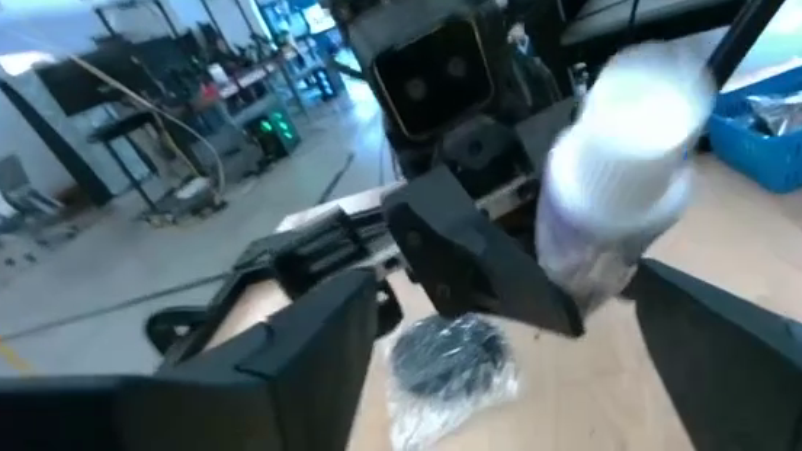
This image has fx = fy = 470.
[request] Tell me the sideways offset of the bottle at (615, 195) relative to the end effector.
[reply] Right: 0.022 m.
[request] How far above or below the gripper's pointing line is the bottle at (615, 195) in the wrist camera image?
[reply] Up: 0.022 m.
